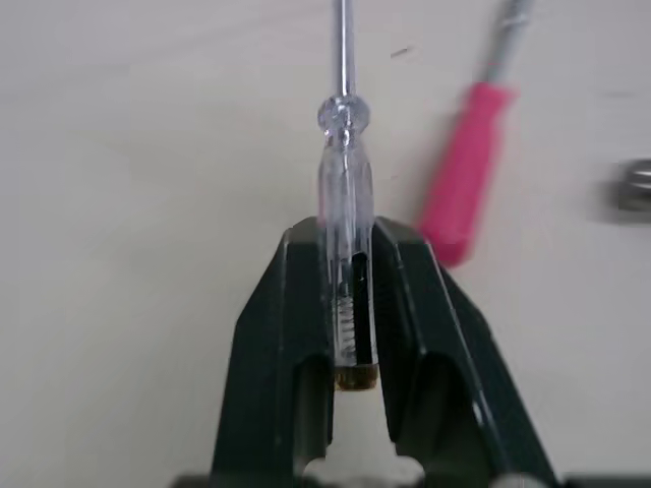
Seen from the camera, which is farther off, the point at (342, 353) or the point at (619, 188)? Answer: The point at (619, 188)
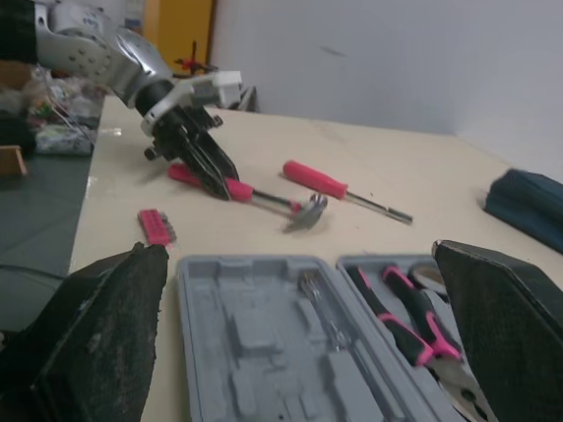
Seen from the camera, which is farther off, the point at (490, 333) or the point at (475, 415)? Answer: The point at (475, 415)
